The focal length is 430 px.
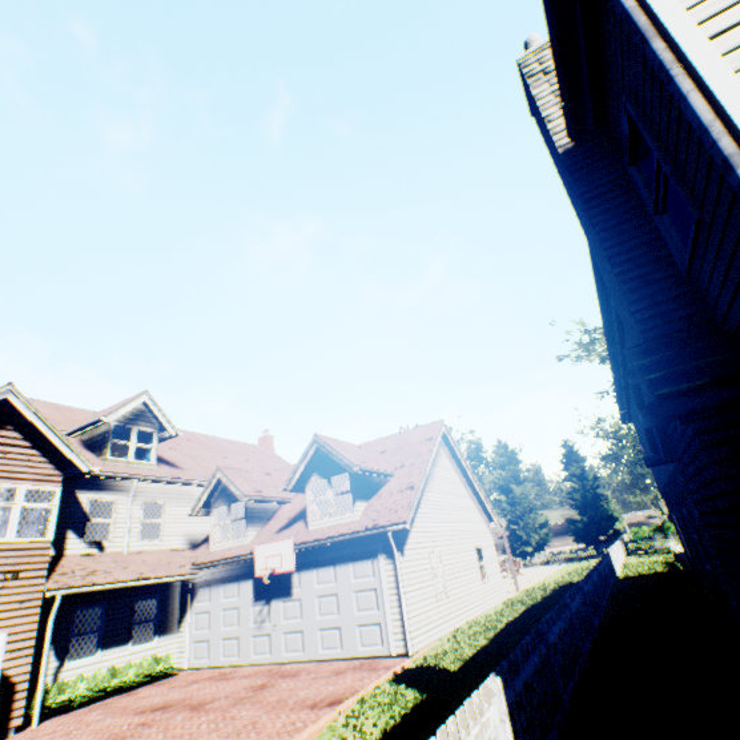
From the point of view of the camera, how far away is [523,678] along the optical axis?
4875mm

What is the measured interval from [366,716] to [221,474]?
11.6m

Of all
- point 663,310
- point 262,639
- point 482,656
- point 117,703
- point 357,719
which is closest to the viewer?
point 663,310

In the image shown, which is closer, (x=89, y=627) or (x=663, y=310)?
(x=663, y=310)

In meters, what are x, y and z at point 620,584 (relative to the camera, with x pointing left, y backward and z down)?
(-11.51, -18.99, 9.83)

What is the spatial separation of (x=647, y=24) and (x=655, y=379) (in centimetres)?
259

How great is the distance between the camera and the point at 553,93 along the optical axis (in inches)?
220

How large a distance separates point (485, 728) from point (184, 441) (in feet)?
76.1

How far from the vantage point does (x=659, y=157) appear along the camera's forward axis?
3610mm

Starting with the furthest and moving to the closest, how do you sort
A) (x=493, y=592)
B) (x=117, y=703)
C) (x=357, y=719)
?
1. (x=493, y=592)
2. (x=117, y=703)
3. (x=357, y=719)

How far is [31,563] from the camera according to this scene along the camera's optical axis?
500 inches

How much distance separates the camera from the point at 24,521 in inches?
521

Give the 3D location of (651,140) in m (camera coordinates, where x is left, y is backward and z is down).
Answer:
(-2.51, -3.69, -2.04)

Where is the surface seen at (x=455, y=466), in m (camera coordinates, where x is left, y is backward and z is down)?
(-4.10, -19.95, 4.56)

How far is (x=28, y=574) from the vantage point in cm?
1257

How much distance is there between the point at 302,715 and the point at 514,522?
42.9 m

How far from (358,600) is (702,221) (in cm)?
1337

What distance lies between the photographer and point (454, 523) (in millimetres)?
17518

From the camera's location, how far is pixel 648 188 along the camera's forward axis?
14.9 feet

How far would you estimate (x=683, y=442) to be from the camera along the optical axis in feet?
13.1

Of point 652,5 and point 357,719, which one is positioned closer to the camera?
point 652,5

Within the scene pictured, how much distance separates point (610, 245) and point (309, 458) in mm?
12765

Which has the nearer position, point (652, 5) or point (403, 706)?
point (652, 5)
